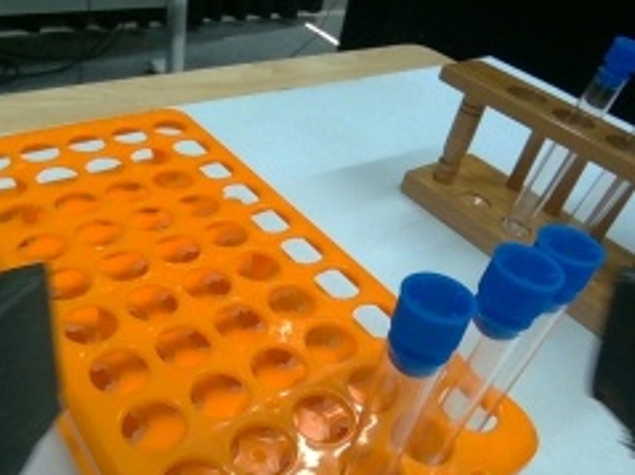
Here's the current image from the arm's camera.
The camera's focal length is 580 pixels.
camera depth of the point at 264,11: 2.53 metres
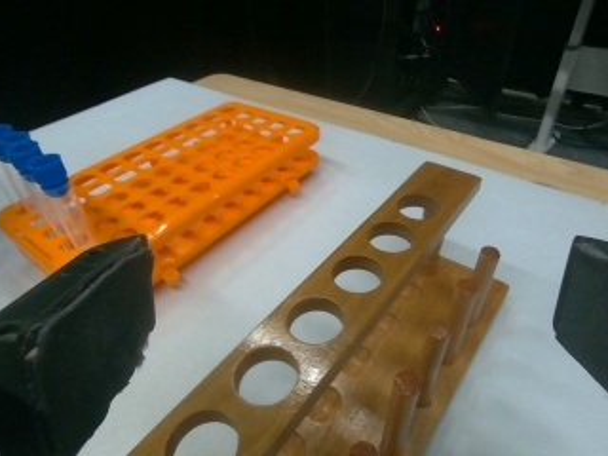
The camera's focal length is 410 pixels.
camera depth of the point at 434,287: 0.26 metres
